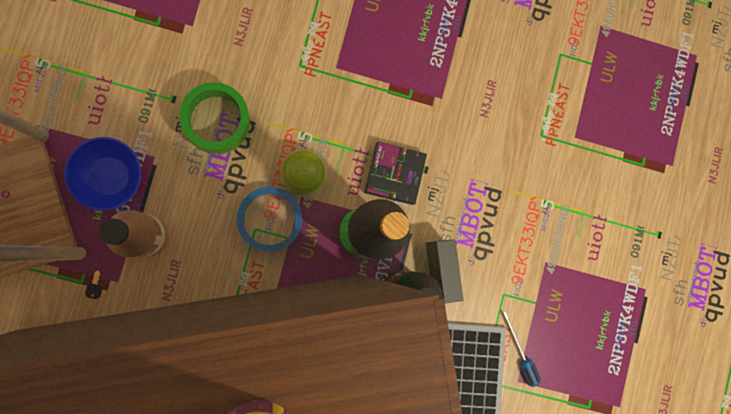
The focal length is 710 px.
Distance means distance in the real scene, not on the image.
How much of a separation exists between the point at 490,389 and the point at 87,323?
582 mm

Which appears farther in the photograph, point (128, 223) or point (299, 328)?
point (128, 223)

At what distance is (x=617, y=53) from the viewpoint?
1.149 meters

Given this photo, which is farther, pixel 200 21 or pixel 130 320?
pixel 200 21

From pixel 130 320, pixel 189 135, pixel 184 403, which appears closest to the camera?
pixel 184 403

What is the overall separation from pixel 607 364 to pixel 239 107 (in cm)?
69.3

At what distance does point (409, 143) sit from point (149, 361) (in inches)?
25.12

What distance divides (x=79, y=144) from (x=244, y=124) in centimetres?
23.1

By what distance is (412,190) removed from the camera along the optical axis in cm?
106.5

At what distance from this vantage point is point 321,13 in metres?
1.090

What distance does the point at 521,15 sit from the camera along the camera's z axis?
1.132 meters

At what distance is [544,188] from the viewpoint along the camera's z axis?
1.118 m

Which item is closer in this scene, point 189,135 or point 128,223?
point 128,223

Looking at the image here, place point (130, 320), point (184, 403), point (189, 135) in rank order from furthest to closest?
point (189, 135) → point (130, 320) → point (184, 403)

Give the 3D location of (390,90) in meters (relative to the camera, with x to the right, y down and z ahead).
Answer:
(0.039, -0.180, 1.097)

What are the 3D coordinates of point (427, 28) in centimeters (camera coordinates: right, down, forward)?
(9.7, -27.9, 111.0)

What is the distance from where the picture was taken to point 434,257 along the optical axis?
3.401ft

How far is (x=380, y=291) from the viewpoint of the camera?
708mm

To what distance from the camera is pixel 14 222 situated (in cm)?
99.8

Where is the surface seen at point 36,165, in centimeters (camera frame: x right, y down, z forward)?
(-46.8, -6.0, 100.6)

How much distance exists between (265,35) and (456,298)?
0.488m

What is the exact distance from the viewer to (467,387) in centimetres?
106.6

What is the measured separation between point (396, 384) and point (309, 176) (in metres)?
0.495
